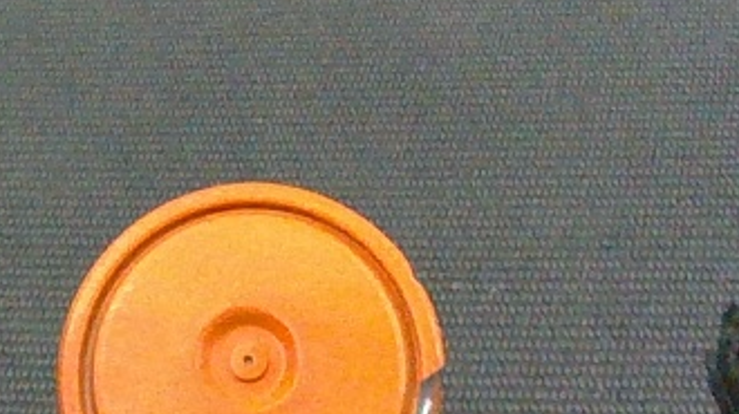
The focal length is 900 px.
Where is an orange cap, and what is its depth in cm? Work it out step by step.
Location: (249, 361)
Endpoints: (61, 384), (435, 384)
Size in the image = 435 - 61 = 374 px
Actual size ~ 4.2 cm
Depth = focal length * actual size / size in the image = 900 * 4.2 / 374 = 10.1 cm
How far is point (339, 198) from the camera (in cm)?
20.5
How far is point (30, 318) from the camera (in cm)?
19.4
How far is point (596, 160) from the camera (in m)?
0.21
